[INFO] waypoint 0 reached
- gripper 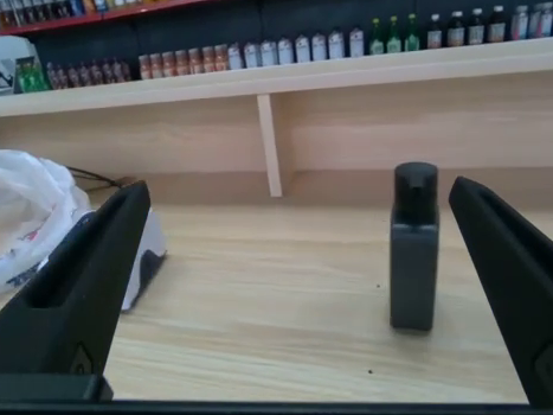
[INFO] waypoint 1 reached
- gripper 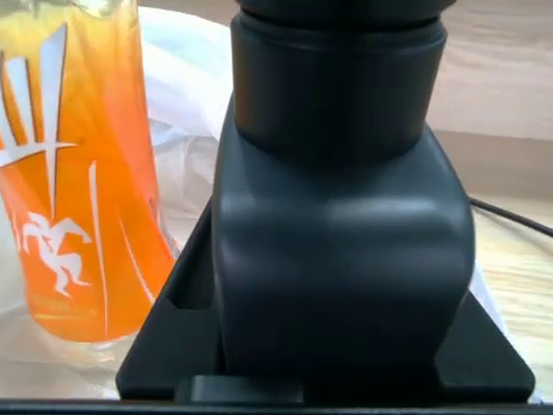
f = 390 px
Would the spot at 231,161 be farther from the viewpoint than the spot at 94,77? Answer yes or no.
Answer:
no
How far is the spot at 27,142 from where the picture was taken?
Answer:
11.4 centimeters
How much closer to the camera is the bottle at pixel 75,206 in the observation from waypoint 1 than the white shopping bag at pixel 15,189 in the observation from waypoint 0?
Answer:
47.1 centimeters
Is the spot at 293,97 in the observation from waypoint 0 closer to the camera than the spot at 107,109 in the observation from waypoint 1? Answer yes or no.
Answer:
no
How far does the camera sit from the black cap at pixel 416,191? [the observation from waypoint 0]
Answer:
27.9 centimeters
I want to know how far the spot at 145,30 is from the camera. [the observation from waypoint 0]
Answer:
220.1 centimeters
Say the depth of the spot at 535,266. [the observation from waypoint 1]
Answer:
24.5 centimeters
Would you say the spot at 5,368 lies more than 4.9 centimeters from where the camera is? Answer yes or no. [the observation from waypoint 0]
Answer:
yes
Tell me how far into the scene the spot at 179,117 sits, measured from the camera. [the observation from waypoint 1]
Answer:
22.7 centimeters
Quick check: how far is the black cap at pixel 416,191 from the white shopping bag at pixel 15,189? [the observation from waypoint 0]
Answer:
59.8 centimeters
